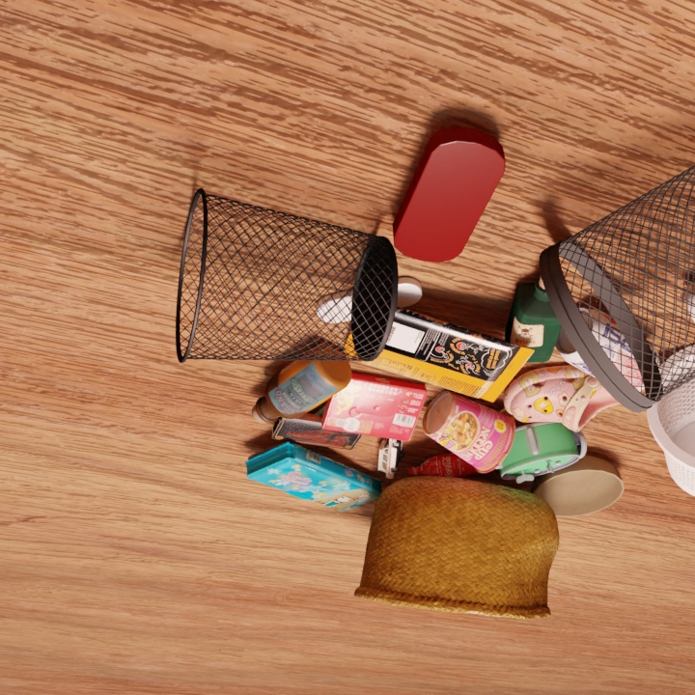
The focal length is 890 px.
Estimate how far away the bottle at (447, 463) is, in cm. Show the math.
Edge pixels: (408, 469), (477, 471)
True size ≈ 10.9 cm
Size in pixels = √((477 - 408)² + (471 - 469)²) = 69 px
Distance = focal length × true size / size in pixels = 890 × 10.9 / 69 = 140.6 cm
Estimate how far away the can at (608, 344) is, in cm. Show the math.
Edge pixels: (560, 353), (646, 389)
True size ≈ 12.2 cm
Size in pixels = √((646 - 560)² + (389 - 353)²) = 93 px
Distance = focal length × true size / size in pixels = 890 × 12.2 / 93 = 116.8 cm
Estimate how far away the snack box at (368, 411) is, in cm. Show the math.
Edge pixels: (330, 399), (421, 413)
True size ≈ 13.0 cm
Size in pixels = √((421 - 330)² + (413 - 399)²) = 92 px
Distance = focal length × true size / size in pixels = 890 × 13.0 / 92 = 125.8 cm
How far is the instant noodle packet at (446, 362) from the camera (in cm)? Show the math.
Edge pixels: (362, 364), (532, 350)
True size ≈ 22.2 cm
Size in pixels = √((532 - 362)² + (364 - 350)²) = 171 px
Distance = focal length × true size / size in pixels = 890 × 22.2 / 171 = 115.5 cm
